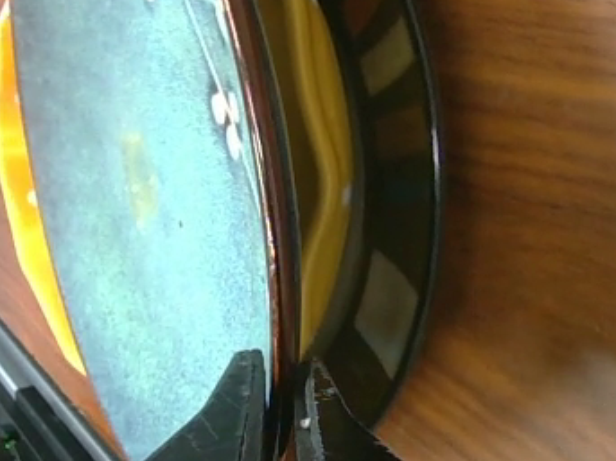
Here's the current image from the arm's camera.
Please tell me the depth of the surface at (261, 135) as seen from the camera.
118 mm
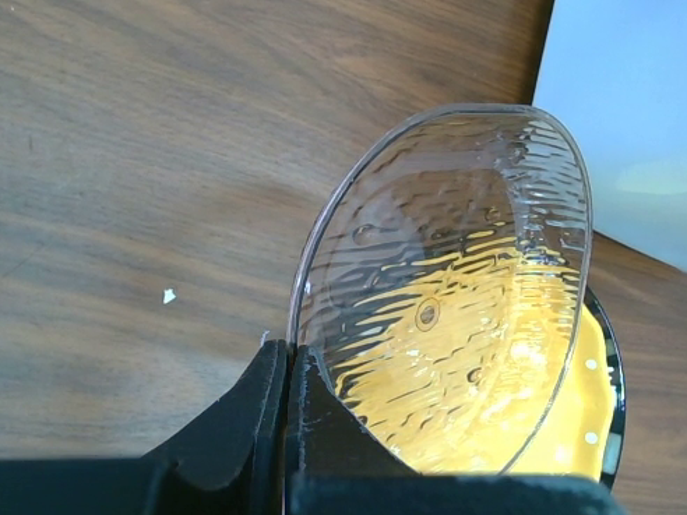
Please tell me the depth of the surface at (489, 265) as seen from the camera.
195 mm
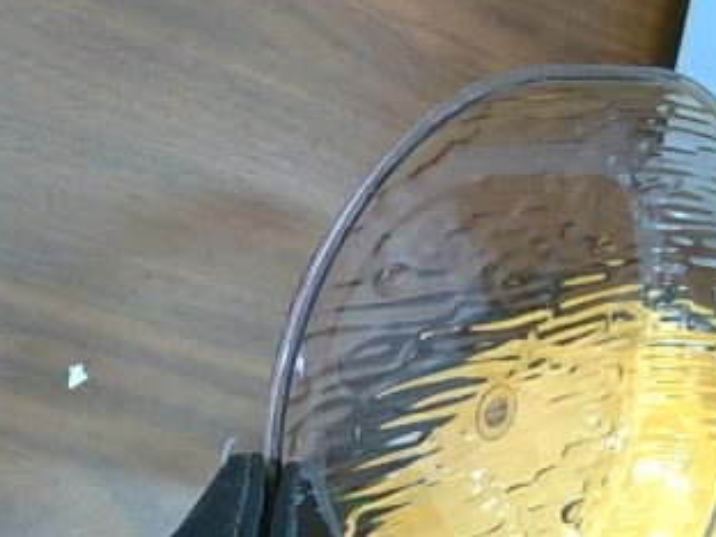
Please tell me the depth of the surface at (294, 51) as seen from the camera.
298 mm
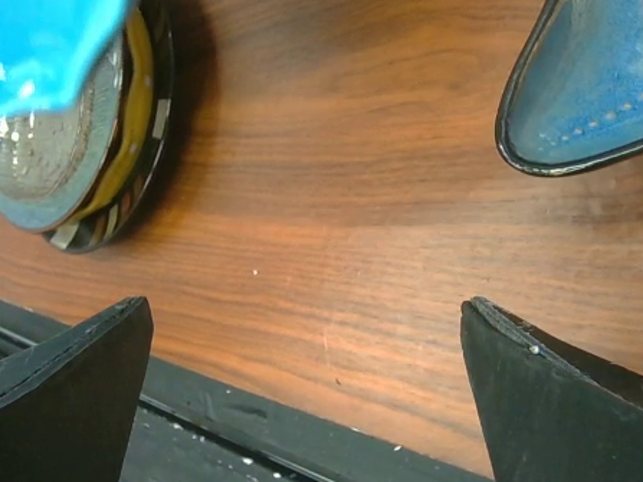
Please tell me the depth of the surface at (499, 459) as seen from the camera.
121 mm
